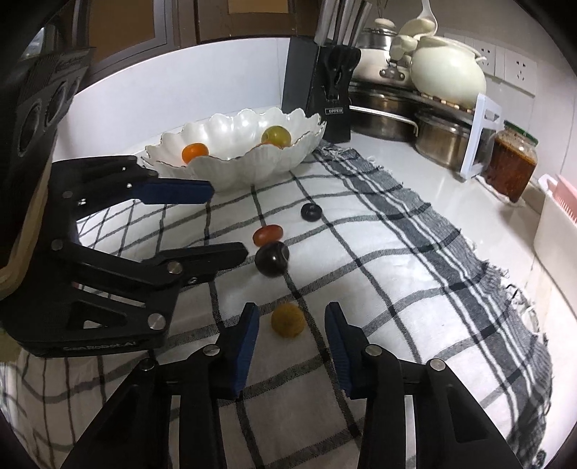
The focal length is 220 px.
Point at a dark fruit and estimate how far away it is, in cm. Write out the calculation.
Pixel: (271, 259)
Edges: (255, 264), (289, 255)
Size in the image = √((289 - 255)² + (264 - 255)²) = 35 px
Physical size ≈ 2.7 cm
Depth = focal length × physical size / size in the image = 220 × 2.7 / 35 = 17.0 cm
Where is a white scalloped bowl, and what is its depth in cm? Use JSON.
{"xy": [239, 162], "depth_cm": 21.3}
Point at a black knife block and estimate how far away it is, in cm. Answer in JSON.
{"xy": [313, 67], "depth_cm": 27.9}
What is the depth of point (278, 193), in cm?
26.9
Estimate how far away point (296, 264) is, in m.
0.187
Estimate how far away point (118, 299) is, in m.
0.157
